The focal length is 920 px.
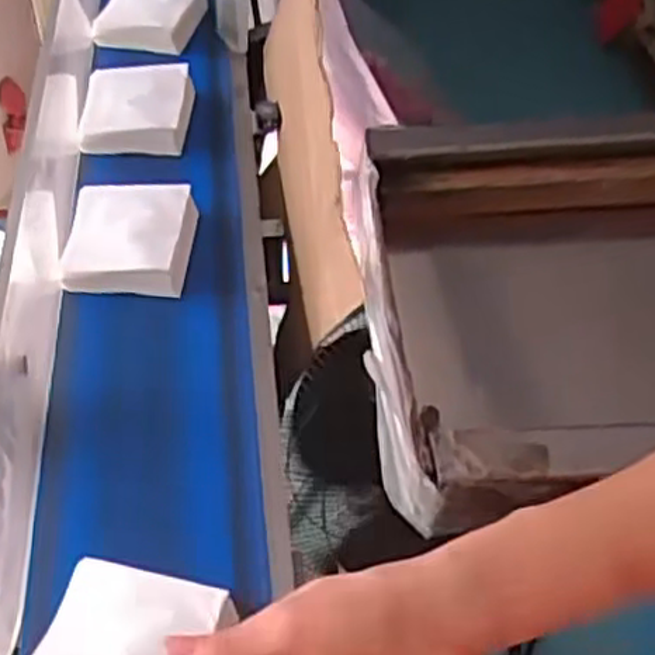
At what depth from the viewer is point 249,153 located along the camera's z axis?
2.795 ft

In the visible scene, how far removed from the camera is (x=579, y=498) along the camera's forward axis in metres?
0.421

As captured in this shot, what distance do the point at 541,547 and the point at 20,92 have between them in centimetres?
187.0

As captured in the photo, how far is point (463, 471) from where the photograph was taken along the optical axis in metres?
0.488

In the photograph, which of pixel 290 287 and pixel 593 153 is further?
pixel 290 287

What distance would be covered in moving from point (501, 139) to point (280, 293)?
21.2cm

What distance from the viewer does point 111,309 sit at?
27.21 inches

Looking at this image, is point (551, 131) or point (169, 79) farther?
point (169, 79)

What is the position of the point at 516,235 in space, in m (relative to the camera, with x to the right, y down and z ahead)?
(0.140, -0.069, 0.726)

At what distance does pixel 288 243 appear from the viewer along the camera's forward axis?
801 millimetres

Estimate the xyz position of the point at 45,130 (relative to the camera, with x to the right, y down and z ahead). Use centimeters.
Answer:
(-24.8, -17.5, 78.8)

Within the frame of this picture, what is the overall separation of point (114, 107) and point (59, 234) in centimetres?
16.4

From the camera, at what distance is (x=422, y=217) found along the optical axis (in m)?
0.695

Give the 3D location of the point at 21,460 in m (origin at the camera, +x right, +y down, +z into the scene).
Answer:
(-0.185, 0.081, 0.533)

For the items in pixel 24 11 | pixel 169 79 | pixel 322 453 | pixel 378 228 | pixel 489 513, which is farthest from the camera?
pixel 24 11

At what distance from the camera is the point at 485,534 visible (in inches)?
16.29

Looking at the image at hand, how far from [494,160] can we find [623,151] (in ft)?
0.293

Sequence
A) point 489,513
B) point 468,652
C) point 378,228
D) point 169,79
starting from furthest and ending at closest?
point 169,79, point 378,228, point 489,513, point 468,652

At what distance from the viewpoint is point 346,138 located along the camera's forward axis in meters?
1.465

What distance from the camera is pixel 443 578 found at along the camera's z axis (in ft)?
1.320

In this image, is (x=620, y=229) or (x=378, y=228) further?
(x=620, y=229)

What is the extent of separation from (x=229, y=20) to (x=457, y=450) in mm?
726

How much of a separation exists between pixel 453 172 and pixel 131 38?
423 millimetres
